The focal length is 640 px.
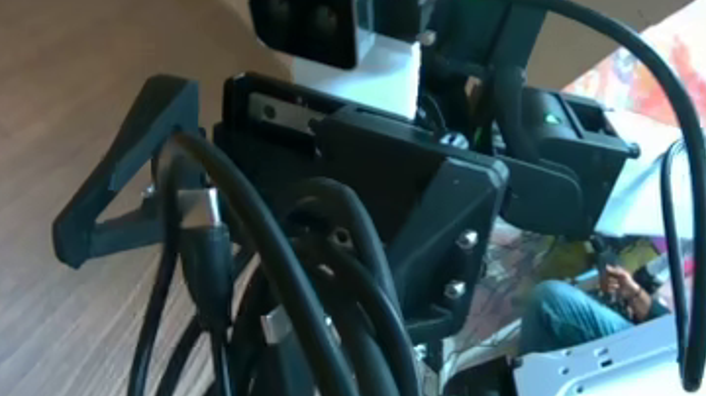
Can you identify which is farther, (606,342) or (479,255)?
(606,342)

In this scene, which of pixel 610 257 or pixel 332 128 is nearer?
pixel 332 128

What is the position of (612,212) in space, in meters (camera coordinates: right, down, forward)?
(0.137, 0.008, 0.324)

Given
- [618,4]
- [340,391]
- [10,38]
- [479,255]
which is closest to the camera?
[340,391]

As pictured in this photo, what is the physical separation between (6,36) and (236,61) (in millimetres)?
314

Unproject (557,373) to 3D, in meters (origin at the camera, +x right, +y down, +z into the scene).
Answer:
(0.145, 0.124, 0.435)

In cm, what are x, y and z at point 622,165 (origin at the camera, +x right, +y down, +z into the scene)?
(13.7, -1.6, 31.1)

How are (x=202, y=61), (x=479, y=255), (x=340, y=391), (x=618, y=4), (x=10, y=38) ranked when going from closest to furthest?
1. (x=340, y=391)
2. (x=479, y=255)
3. (x=10, y=38)
4. (x=202, y=61)
5. (x=618, y=4)

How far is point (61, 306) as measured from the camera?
410 millimetres

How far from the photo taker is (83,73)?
0.555m

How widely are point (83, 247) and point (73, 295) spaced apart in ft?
0.751

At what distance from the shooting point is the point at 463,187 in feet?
0.685

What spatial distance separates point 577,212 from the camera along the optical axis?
31.2cm

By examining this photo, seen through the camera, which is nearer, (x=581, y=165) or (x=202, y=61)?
(x=581, y=165)

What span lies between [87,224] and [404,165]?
0.348 feet

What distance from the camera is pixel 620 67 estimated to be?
2.322 metres

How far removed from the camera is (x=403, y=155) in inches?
8.85

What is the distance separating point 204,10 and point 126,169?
63.4 cm

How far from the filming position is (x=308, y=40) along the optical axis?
0.226 m

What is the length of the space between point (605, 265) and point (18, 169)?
2.019 metres

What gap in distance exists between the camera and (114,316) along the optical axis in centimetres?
43.7

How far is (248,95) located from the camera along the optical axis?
265 millimetres

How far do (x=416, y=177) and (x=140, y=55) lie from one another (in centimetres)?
48.5
